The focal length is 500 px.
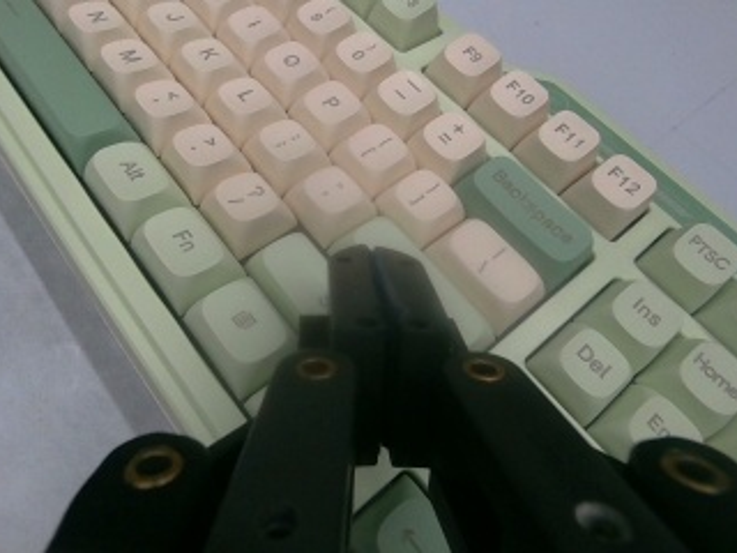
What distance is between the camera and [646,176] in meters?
0.138

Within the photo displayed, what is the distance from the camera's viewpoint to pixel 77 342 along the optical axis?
0.392ft

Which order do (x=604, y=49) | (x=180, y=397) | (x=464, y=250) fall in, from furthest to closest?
(x=604, y=49) > (x=464, y=250) > (x=180, y=397)

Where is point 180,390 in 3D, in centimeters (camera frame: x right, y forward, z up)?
(-3.9, 10.1, -2.4)

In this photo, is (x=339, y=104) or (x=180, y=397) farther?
(x=339, y=104)

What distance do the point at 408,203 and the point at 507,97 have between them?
48 millimetres

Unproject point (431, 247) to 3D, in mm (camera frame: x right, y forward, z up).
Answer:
(15, 125, 7)

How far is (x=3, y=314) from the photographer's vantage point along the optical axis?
11.8cm

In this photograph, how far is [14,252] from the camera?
0.415ft

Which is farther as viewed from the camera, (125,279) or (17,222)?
(17,222)

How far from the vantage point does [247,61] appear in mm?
144

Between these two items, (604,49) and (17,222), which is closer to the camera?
(17,222)

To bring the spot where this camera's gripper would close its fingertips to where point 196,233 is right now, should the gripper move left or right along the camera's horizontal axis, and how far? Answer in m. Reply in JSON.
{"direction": "left", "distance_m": 0.038}

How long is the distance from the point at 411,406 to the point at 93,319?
0.295 feet

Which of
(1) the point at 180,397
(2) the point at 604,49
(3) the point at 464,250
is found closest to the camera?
(1) the point at 180,397

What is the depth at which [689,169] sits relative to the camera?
214 millimetres

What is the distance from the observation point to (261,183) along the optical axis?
0.397ft

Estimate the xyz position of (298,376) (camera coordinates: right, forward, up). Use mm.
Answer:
(-10, 68, -14)

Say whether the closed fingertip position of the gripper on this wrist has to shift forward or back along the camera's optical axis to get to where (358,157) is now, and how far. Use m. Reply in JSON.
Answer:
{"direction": "forward", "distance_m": 0.018}

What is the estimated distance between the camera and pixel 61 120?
0.118 metres

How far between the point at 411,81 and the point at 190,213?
0.074 m

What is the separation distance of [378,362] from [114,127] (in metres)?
0.093

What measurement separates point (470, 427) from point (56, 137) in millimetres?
122

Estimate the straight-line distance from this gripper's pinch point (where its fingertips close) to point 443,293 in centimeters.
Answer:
1.9

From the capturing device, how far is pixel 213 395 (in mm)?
101

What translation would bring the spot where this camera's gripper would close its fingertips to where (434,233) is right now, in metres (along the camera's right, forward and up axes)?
(0.016, 0.013, 0.017)

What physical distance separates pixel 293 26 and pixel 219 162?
0.058 m
